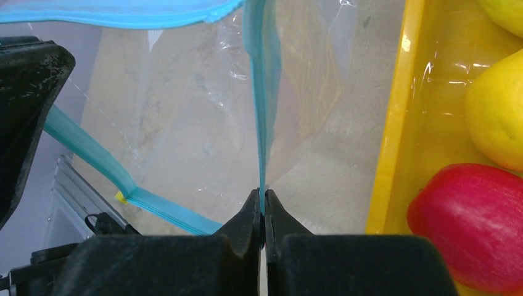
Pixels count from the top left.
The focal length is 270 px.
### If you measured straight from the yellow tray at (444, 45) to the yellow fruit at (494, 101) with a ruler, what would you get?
9.1 centimetres

